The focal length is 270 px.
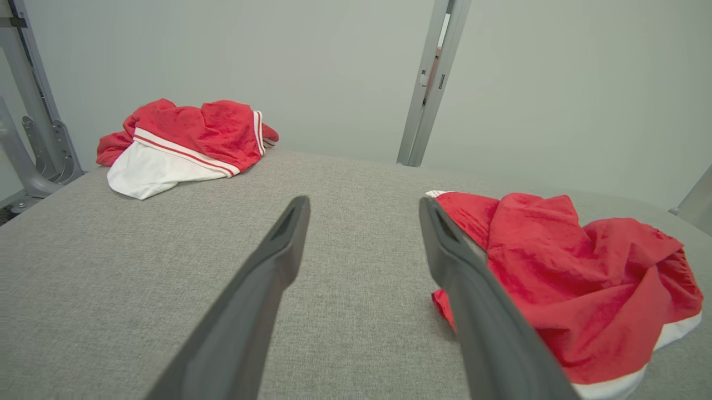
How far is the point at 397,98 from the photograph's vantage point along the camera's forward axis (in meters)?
0.712

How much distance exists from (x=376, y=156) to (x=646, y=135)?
2.633ft

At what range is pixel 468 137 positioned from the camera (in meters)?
0.768

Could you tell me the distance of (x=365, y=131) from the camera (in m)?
0.758

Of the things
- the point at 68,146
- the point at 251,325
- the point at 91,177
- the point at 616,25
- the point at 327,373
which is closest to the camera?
the point at 251,325

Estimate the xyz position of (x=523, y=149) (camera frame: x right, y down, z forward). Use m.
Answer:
(0.491, -0.122, 0.785)

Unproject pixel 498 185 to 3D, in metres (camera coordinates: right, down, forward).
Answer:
(0.251, -0.010, 0.474)

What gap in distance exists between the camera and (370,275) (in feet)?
0.814

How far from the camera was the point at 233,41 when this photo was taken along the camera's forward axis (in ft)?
2.102

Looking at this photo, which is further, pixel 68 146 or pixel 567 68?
pixel 68 146

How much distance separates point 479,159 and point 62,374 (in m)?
0.874

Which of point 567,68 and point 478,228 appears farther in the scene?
point 567,68

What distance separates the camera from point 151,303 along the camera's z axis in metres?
0.198

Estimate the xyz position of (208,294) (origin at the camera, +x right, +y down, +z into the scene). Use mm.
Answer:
(-116, 81, 210)

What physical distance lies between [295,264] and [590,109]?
0.956 m

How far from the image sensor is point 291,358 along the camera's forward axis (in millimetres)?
183

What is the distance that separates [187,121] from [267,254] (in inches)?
15.10

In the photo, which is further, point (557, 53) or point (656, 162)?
point (656, 162)

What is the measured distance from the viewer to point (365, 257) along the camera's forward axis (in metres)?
0.266

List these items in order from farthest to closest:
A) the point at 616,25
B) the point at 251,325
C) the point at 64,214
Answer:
the point at 616,25 → the point at 64,214 → the point at 251,325

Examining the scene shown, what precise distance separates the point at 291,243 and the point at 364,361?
15.1 centimetres

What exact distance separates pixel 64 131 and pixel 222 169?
0.772m

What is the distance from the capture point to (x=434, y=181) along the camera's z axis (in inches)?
17.15
